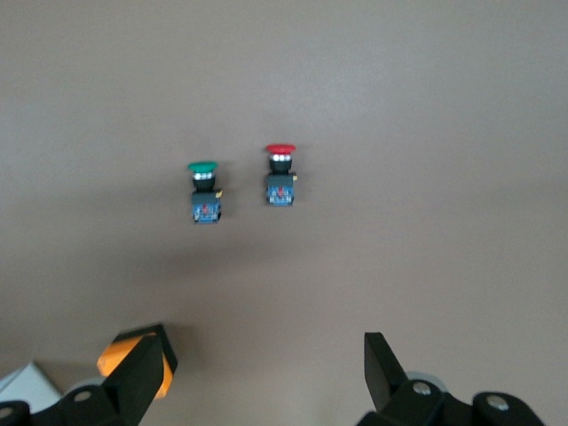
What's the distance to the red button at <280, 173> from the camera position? 45 cm
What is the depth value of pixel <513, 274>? 52 cm
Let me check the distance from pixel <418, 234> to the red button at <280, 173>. 22 cm
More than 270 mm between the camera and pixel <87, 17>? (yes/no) yes
